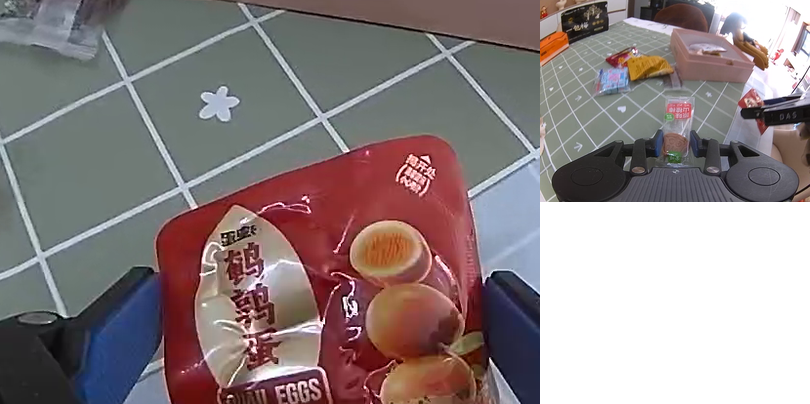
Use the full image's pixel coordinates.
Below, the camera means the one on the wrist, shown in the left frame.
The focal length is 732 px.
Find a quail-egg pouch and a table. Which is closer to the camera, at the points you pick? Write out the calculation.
Quail-egg pouch: at (330, 312), depth ≈ 12.5 cm
Table: at (310, 78), depth ≈ 24.1 cm
Comparison: 12.5 < 24.1
Closer to the camera: quail-egg pouch
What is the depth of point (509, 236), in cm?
20.5
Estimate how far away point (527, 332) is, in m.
0.109
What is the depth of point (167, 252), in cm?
13.6
